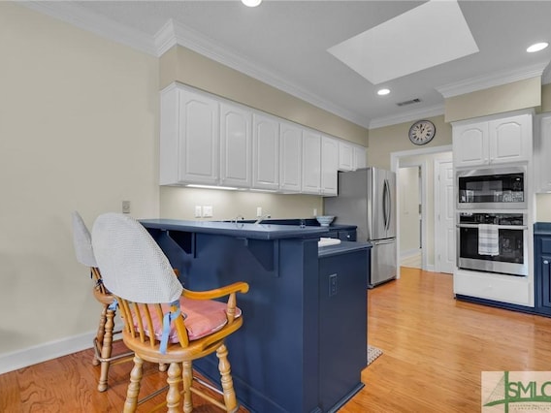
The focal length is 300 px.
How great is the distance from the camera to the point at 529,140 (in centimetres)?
340

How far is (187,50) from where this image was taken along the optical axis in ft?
9.11

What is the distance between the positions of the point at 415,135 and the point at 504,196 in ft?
5.76

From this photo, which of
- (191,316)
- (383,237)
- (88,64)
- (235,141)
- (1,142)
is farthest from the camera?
(383,237)

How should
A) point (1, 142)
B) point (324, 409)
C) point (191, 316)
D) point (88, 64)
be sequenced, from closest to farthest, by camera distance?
point (191, 316)
point (324, 409)
point (1, 142)
point (88, 64)

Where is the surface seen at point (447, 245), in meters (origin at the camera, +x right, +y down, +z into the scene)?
(3.16, 0.72, 5.55)

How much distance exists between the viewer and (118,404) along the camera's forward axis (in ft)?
5.72

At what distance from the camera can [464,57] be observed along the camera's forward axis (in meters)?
3.22

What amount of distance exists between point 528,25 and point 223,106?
2850 millimetres

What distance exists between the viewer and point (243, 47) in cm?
300

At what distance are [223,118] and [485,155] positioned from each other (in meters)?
3.16

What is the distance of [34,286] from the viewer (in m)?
2.22

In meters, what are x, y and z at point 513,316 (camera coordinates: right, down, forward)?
(2.61, 1.21, 3.32)

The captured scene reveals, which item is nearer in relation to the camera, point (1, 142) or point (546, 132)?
point (1, 142)

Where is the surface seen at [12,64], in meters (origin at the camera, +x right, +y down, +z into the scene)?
(-1.93, -1.04, 2.15)

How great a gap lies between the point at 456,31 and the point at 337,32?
1.14 metres

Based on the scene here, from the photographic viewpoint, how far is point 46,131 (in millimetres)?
2289

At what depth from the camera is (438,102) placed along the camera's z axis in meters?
4.47

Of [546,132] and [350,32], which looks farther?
[546,132]

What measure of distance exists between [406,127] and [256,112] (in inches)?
114

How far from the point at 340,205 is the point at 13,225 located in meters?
3.96

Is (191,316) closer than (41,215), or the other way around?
(191,316)

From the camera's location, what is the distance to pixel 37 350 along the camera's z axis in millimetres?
2215
